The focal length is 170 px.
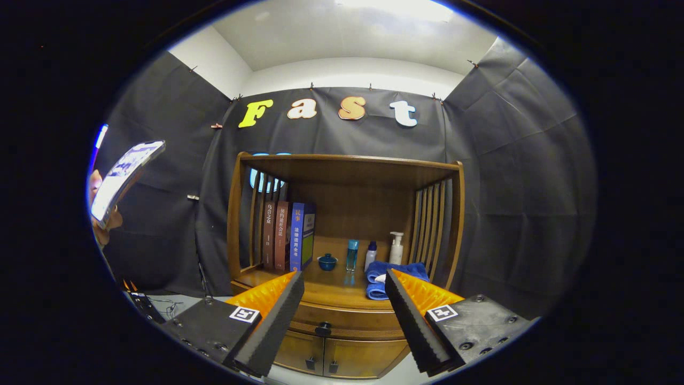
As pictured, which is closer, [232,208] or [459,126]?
[232,208]

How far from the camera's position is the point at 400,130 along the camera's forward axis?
3.574 ft

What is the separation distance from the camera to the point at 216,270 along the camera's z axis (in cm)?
101.8

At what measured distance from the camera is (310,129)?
1130 mm

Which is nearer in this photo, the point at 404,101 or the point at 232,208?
the point at 232,208

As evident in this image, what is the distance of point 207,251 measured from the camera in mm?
1016

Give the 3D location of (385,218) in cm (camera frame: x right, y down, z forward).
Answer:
(15.3, 8.8, 67.6)

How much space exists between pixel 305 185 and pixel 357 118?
0.753 m

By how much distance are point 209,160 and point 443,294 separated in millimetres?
1594

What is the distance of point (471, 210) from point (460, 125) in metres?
0.735

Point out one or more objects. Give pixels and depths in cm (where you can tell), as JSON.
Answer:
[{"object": "phone", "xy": [123, 179]}, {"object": "small blue lidded bowl", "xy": [326, 261], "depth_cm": 56.2}, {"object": "wooden cabinet", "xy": [347, 214], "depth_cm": 69.1}, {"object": "white pump bottle", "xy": [395, 248], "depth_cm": 56.2}, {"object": "slim blue bottle", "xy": [352, 255], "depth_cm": 56.8}, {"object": "small dark knob", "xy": [322, 328], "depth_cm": 28.4}]

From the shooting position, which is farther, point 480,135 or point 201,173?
point 201,173

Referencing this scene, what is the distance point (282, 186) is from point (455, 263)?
27.02 inches

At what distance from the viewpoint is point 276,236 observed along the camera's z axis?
527mm

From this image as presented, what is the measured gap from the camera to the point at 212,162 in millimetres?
1081

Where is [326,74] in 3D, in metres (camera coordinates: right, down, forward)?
(-0.195, -1.394, 1.276)

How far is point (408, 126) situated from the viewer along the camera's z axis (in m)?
1.098

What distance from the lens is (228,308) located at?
56mm
